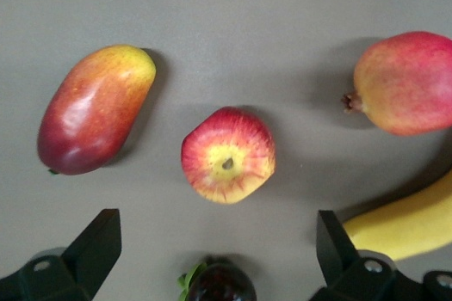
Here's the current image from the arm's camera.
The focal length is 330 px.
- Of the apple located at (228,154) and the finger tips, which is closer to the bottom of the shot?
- The finger tips.
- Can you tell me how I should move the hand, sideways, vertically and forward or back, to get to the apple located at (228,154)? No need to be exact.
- Right by 0 centimeters, up by 2 centimeters and forward by 7 centimeters.
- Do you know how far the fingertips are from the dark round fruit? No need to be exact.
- Approx. 13 centimeters.
